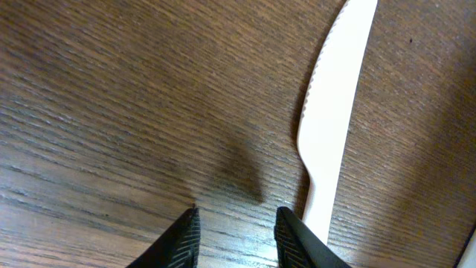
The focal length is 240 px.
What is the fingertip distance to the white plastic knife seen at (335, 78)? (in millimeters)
approx 71 mm

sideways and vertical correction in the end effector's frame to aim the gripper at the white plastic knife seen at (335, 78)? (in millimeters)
41 mm to the right, 49 mm up

